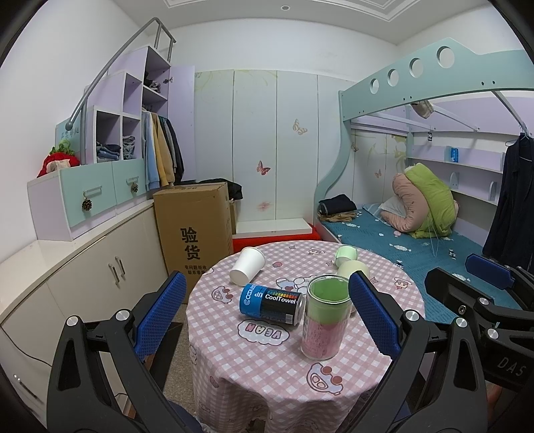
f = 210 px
**Question:** How wide should I open the fingers to get around the white paper cup near x=247, y=270? Roughly is fine.
**Answer:** 6 centimetres

**Question:** How far does the cardboard box near x=195, y=230 lie from the point of view of this shot? Roughly is fine.
**Answer:** 118 centimetres

**Question:** Which has the larger distance to the camera, the blue can near x=272, y=303 or the round table near x=267, y=366?
**Answer:** the blue can

